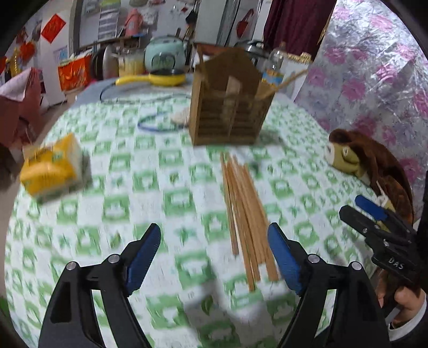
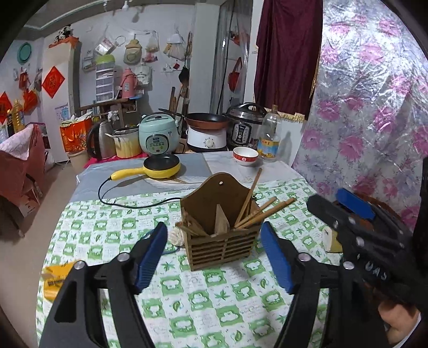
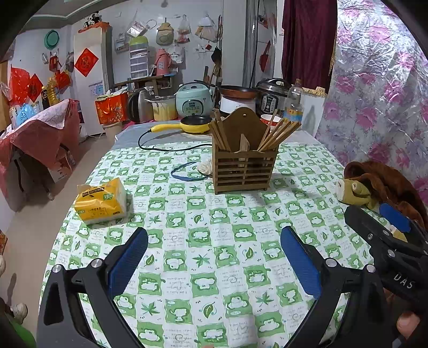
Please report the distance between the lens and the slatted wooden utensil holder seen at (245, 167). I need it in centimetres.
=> 37.2 centimeters from the camera.
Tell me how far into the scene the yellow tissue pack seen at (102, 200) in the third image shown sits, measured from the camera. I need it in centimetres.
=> I'd estimate 29.5 centimeters.
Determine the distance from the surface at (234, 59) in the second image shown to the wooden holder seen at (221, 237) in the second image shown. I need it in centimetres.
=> Estimated: 249.0 centimeters.
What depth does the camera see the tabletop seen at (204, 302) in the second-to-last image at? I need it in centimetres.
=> 25.8 centimeters, roughly.
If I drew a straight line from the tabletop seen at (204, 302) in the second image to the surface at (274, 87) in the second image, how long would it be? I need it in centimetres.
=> 109.3 centimeters or so.
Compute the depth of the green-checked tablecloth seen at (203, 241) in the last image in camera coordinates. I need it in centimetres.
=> The depth is 30.7 centimeters.
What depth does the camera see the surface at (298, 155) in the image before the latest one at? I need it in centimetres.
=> The camera is 75.7 centimeters from the surface at (298, 155) in the image before the latest one.
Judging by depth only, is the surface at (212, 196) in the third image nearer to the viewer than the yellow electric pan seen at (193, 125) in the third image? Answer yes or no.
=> Yes.
